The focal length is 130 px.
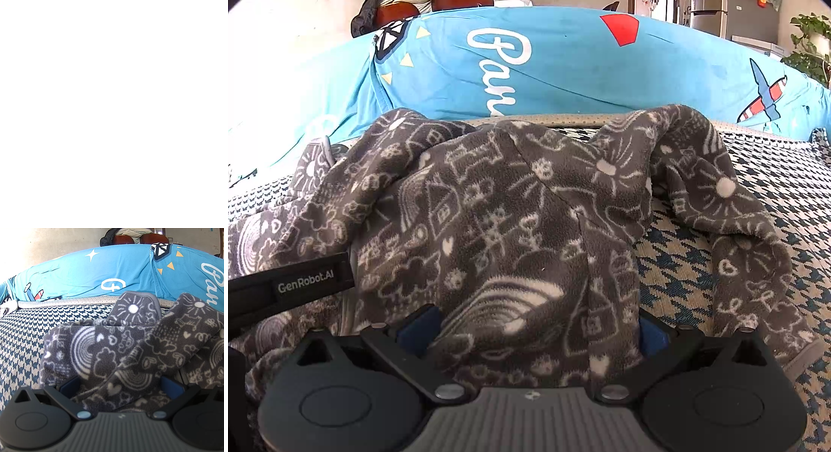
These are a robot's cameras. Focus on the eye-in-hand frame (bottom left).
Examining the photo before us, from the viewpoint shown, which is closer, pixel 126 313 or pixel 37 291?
pixel 126 313

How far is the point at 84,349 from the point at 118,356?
0.153 feet

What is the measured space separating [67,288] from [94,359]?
0.343 metres

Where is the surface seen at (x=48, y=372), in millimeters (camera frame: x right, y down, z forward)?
(-82, 41, 143)

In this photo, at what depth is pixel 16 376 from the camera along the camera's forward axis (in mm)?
169

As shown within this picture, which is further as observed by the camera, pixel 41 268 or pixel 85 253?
pixel 41 268

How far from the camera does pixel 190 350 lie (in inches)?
5.11

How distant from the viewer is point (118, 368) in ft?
0.420

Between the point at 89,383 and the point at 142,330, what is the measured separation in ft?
0.330

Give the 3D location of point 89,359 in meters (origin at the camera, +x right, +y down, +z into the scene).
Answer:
(-0.028, 0.024, 0.156)

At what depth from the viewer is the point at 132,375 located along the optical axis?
125 millimetres

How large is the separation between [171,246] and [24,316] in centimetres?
52.7

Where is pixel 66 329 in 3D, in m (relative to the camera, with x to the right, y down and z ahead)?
(-0.067, -0.016, 0.177)

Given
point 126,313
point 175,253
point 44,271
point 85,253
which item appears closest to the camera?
point 126,313

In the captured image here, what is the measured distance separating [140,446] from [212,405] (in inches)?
1.98

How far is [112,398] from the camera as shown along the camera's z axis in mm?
113

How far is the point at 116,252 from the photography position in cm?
30.5

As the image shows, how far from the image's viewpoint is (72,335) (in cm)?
17.2

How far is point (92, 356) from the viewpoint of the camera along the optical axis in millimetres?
157

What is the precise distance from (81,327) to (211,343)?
0.185 metres

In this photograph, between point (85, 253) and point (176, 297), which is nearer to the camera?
point (176, 297)

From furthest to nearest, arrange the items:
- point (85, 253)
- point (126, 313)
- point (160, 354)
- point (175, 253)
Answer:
point (85, 253), point (175, 253), point (126, 313), point (160, 354)

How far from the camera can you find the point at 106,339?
0.168 meters
